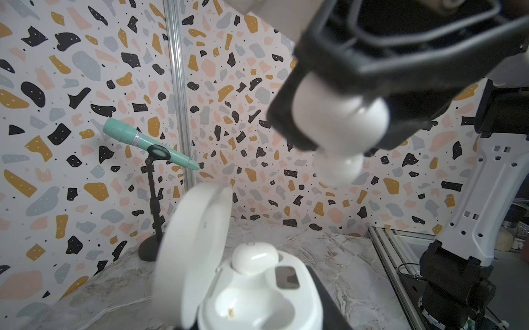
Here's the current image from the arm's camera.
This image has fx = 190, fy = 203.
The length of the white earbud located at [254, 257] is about 2 cm.
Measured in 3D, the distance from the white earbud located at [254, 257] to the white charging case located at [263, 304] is 2 cm.
